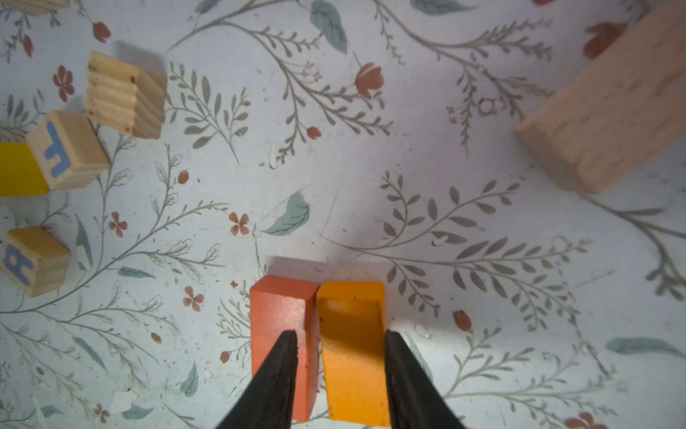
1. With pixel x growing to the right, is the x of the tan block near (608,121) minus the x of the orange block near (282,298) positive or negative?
positive
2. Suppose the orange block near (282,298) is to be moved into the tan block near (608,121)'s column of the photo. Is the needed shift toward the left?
no
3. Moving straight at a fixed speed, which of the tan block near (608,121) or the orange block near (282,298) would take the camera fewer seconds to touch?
the tan block
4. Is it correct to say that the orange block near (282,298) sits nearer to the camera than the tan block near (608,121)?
no
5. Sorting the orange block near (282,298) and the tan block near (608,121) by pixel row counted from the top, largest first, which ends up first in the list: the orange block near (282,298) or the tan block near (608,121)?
the orange block
